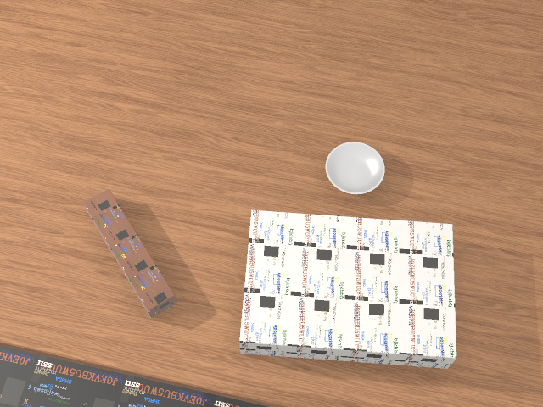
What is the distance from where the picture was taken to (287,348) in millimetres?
1078

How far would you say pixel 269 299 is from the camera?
1095 millimetres

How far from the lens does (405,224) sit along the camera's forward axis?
3.766ft

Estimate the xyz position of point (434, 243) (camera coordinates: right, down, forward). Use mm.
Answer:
(240, 59, 1135)

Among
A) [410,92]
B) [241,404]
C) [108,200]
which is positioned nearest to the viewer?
[108,200]

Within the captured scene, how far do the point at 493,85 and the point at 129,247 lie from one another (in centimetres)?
67.5

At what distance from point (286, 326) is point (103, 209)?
0.337 m

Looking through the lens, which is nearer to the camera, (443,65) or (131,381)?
(443,65)

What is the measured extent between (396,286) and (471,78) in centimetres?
43.9

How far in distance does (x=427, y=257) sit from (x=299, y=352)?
0.232 meters

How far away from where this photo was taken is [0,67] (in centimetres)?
133.5

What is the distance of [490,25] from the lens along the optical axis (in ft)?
4.548

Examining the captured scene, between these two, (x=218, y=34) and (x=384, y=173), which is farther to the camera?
(x=218, y=34)

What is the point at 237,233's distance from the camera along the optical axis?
3.955 feet

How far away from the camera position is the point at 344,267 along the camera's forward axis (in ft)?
3.666

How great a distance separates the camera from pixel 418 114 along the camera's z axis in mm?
1304

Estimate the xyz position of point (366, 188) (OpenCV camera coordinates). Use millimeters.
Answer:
(150, -24, 1230)
